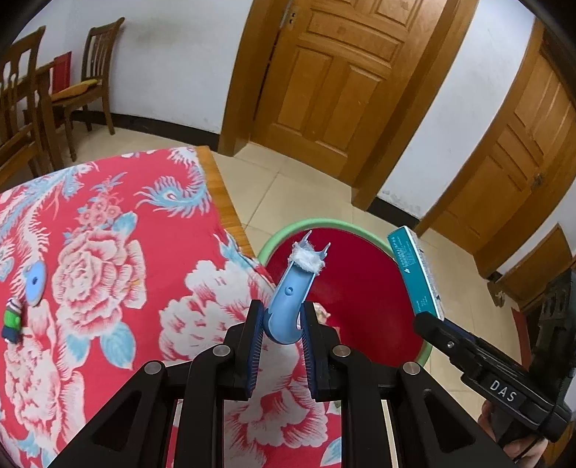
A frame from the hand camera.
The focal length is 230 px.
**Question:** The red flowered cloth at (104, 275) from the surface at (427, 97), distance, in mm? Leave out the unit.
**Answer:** 1275

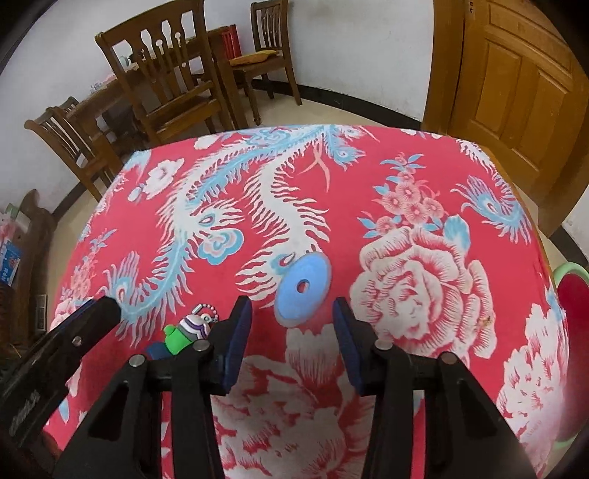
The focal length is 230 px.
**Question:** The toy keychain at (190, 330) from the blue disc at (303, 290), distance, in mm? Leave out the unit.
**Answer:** 75

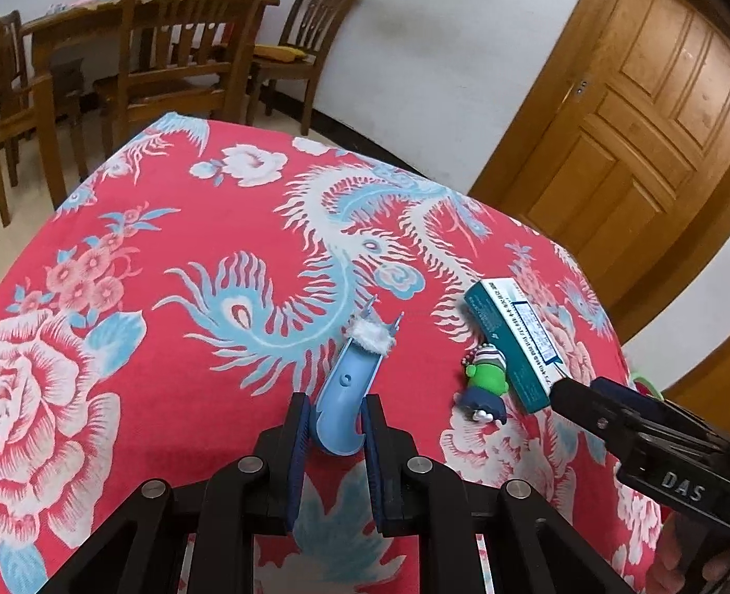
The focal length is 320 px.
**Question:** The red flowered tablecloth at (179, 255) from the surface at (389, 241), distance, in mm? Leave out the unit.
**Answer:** 145

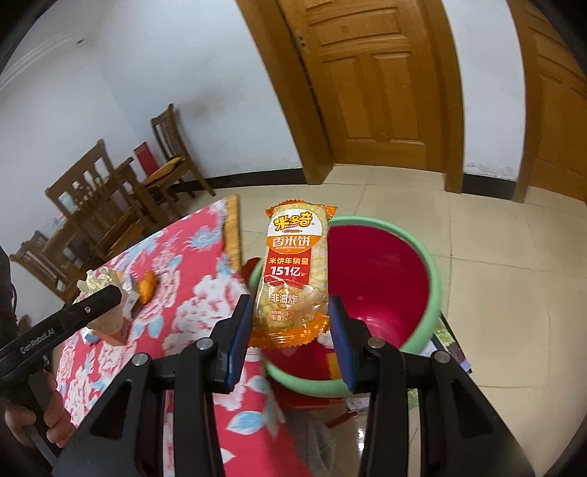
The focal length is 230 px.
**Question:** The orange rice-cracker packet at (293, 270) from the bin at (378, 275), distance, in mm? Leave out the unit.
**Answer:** 283

